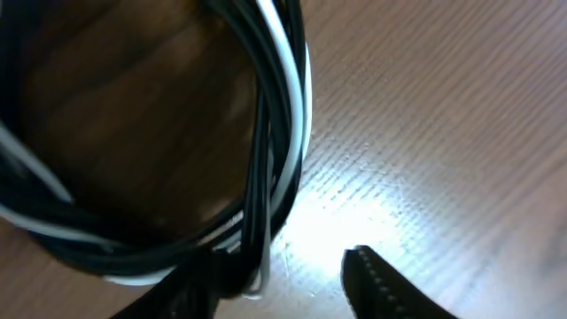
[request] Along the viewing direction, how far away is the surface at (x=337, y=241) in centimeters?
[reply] 13.8cm
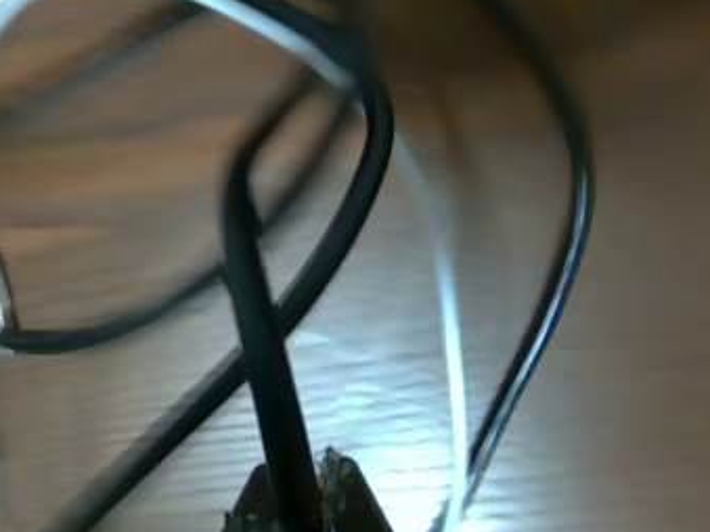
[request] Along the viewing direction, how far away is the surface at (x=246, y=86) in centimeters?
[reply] 14.8cm
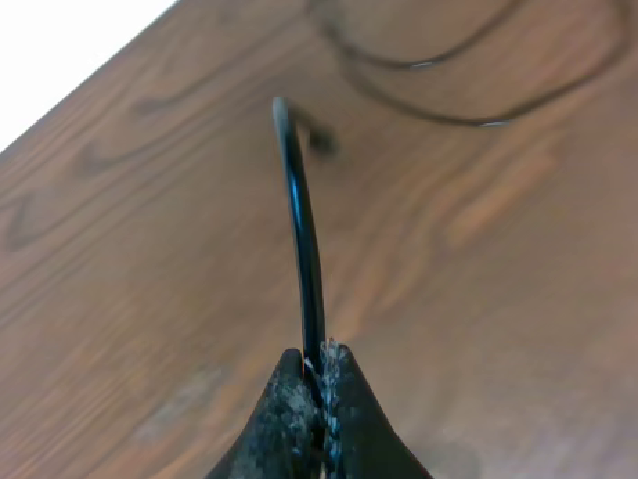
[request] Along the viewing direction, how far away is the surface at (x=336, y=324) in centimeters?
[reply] 32.7cm
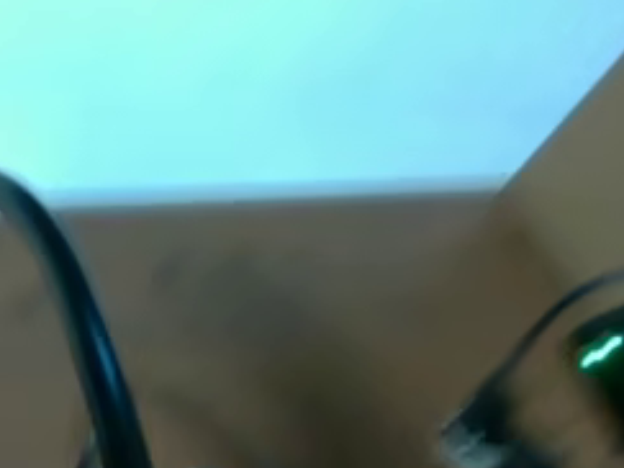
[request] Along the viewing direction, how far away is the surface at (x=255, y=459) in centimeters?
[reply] 63.1cm
